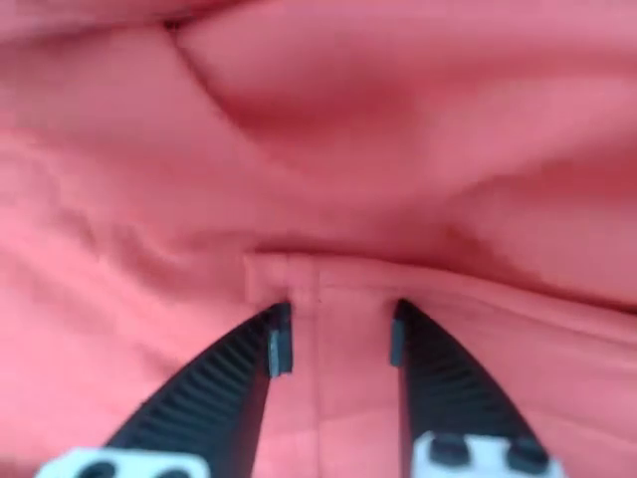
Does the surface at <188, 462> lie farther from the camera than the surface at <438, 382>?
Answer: No
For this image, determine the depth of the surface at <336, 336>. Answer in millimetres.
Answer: That's 132 mm.
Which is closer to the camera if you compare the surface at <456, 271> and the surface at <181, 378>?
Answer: The surface at <181, 378> is closer.
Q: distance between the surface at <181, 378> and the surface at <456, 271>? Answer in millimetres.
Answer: About 74 mm.
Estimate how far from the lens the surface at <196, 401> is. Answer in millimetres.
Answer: It's about 92 mm away.
